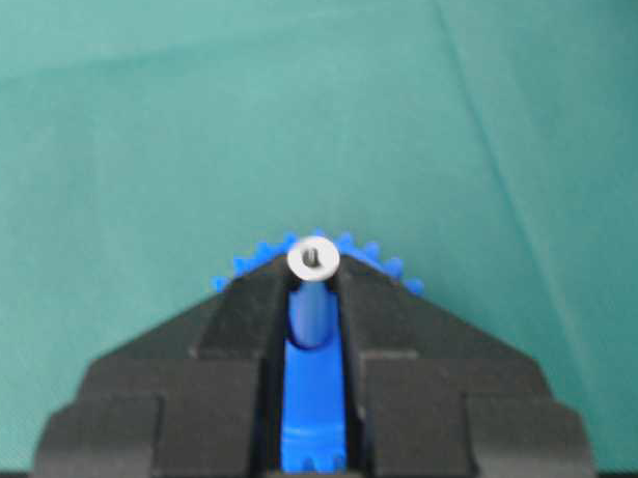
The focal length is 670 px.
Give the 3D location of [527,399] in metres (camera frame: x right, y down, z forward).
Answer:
(0.026, 0.020, 0.084)

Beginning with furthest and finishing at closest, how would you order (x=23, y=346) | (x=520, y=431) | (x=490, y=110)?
1. (x=490, y=110)
2. (x=23, y=346)
3. (x=520, y=431)

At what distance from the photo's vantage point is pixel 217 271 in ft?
0.830

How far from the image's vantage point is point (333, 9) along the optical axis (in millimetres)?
309

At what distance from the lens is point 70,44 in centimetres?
31.1

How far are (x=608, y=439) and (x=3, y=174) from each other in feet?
0.820

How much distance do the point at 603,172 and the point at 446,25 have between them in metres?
0.096

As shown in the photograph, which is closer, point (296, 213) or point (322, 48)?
point (296, 213)

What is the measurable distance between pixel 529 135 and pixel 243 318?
19.5 cm

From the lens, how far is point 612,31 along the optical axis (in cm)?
29.2

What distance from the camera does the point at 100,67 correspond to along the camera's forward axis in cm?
30.3

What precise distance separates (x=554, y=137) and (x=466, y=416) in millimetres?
213

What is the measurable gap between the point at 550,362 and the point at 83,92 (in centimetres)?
22.2

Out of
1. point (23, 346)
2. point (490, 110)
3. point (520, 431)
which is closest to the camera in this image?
point (520, 431)

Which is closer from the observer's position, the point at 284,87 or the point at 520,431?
the point at 520,431

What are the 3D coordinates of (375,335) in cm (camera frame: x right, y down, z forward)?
(0.9, 1.5, 10.5)

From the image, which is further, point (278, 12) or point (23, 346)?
point (278, 12)

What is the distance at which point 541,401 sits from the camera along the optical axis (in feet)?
0.273

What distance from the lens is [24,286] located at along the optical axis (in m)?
0.255

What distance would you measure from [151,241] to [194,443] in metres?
0.191

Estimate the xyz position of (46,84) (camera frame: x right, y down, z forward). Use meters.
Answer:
(-0.122, -0.069, 0.301)

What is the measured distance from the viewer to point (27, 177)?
0.278 metres

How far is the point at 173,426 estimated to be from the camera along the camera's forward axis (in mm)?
79
